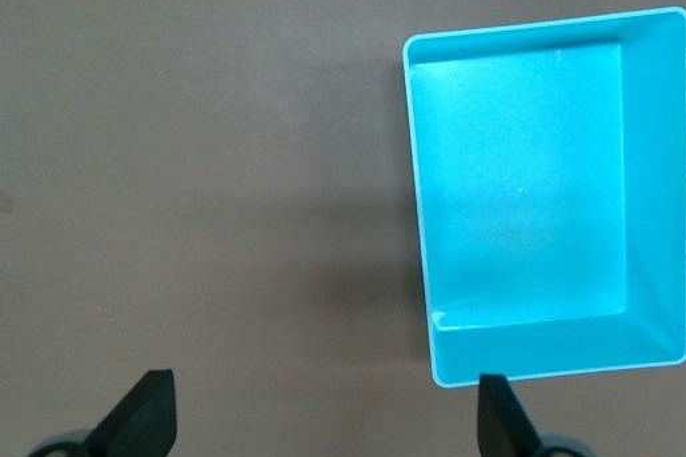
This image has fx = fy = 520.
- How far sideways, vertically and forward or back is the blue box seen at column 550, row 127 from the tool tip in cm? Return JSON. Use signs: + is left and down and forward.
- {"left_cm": -20.8, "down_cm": -9.1, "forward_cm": 38.4}
